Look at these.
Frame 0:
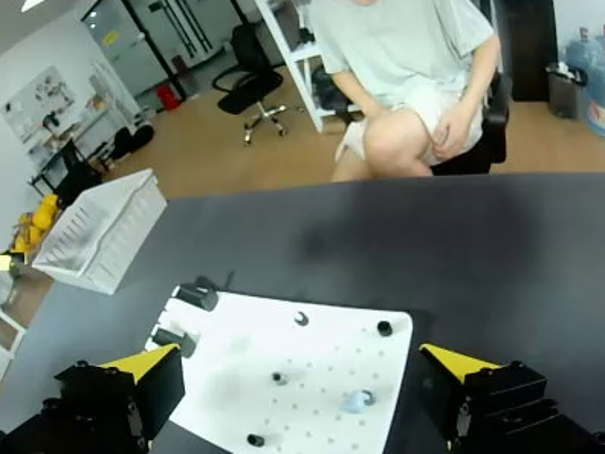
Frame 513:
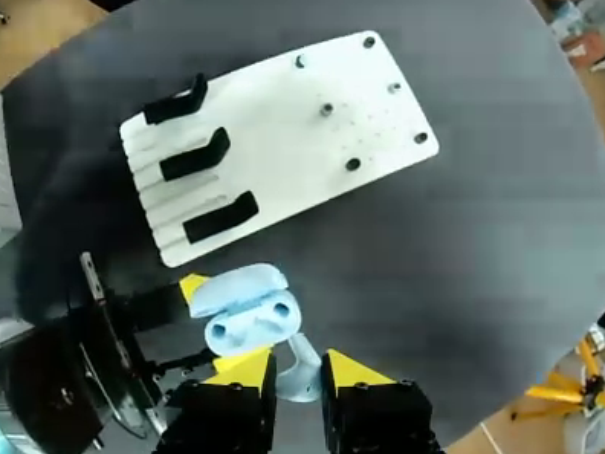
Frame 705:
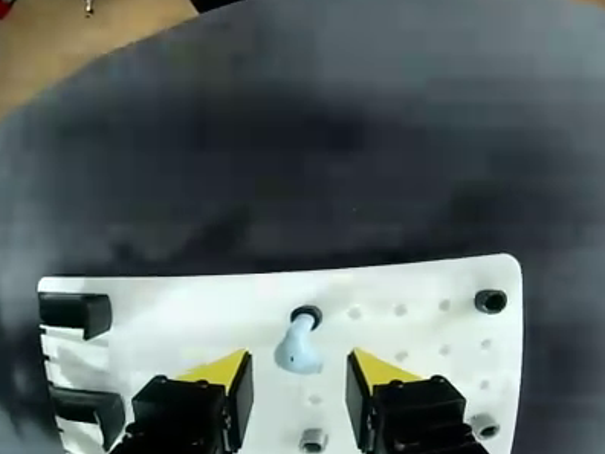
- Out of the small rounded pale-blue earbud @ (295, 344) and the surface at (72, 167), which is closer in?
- the small rounded pale-blue earbud @ (295, 344)
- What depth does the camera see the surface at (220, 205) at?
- ~16 cm
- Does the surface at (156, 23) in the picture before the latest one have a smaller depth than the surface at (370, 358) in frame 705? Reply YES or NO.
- NO
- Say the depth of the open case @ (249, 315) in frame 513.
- ~15 cm
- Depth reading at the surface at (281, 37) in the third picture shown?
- ~17 cm
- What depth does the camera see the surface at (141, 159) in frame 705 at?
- ~18 cm
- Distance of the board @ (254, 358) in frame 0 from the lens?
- ~29 cm
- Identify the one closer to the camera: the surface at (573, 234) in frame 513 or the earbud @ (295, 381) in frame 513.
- the earbud @ (295, 381) in frame 513
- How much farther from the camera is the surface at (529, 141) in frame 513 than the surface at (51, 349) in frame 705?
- 17 cm
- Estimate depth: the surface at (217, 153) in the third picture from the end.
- ~256 cm
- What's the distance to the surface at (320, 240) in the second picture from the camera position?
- ~30 cm
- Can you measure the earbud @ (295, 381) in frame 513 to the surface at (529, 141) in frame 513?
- ~41 cm
